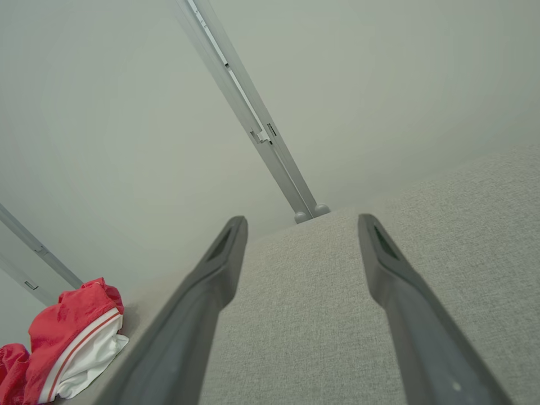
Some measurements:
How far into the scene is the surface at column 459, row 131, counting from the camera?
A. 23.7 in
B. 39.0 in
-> A.
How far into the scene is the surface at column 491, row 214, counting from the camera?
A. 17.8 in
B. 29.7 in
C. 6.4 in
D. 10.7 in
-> D.
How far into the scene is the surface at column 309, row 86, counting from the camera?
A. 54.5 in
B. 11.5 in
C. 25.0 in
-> C.
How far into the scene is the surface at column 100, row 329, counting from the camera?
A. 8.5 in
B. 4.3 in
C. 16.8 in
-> C.
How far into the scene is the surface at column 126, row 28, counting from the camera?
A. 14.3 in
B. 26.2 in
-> B.
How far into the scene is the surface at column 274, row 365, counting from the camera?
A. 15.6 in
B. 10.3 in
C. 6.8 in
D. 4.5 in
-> B.
